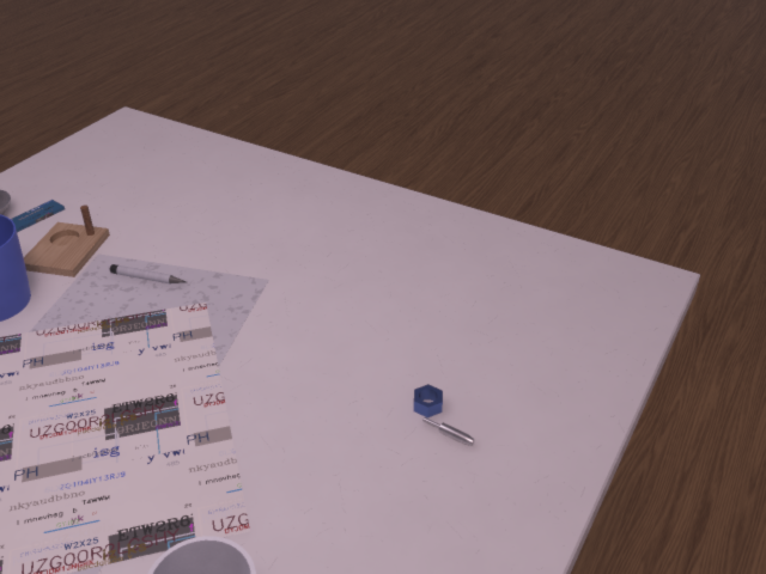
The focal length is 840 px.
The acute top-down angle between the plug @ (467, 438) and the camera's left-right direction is 33°.
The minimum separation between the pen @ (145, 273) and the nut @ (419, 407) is 0.292 m.
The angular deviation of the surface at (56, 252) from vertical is 90°.
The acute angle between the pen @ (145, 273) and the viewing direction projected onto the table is 74°.
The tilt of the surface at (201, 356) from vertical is 90°.
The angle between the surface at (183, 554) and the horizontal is 83°.
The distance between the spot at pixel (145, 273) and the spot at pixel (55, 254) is 0.113 m.
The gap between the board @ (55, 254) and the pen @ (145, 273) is 0.036 m.
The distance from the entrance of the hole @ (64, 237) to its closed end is 0.008 m.
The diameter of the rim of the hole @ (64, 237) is 0.032 m.
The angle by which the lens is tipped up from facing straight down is 53°.
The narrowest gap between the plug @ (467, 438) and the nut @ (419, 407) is 0.005 m.
